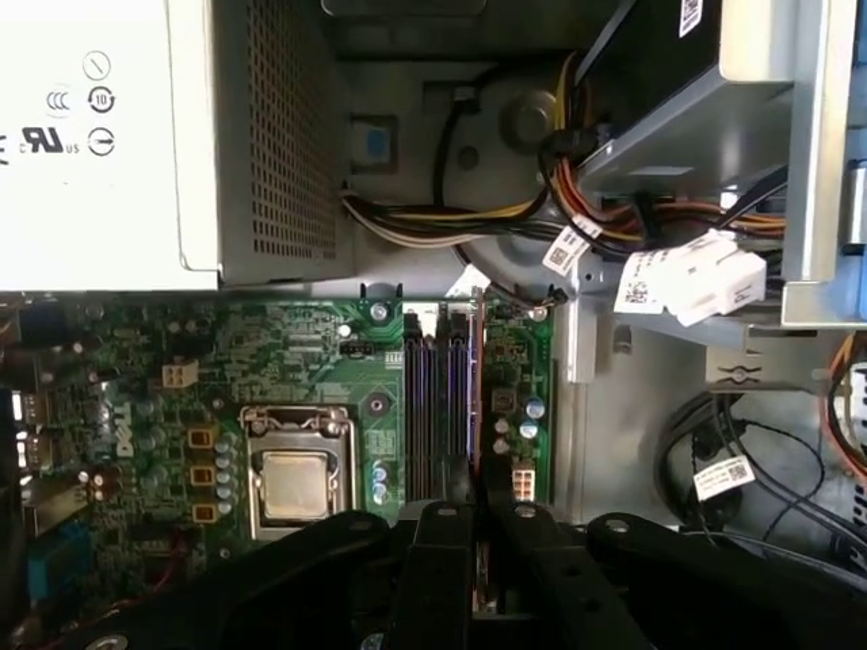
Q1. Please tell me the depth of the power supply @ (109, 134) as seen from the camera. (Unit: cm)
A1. The depth is 9.9 centimetres.

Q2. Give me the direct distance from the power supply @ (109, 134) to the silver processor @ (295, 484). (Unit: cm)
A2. About 18.5 centimetres, straight-line.

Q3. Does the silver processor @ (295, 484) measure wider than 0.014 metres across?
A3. Yes.

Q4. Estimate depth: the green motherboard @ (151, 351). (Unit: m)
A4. The camera is 0.249 metres from the green motherboard @ (151, 351).

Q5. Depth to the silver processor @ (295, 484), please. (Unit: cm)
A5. The depth is 24.9 centimetres.

